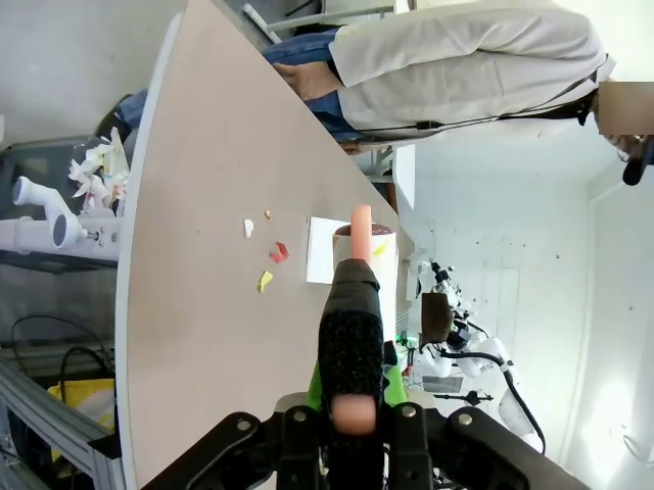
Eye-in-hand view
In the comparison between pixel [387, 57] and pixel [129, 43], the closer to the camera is pixel [387, 57].
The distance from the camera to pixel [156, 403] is 10.7 inches.
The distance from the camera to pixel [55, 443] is 15.9 inches.
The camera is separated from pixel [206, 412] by 13.2 inches.
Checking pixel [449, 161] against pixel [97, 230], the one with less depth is pixel [97, 230].
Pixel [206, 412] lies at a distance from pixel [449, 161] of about 145.4 inches.
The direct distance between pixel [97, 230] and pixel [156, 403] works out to 9.0 inches.
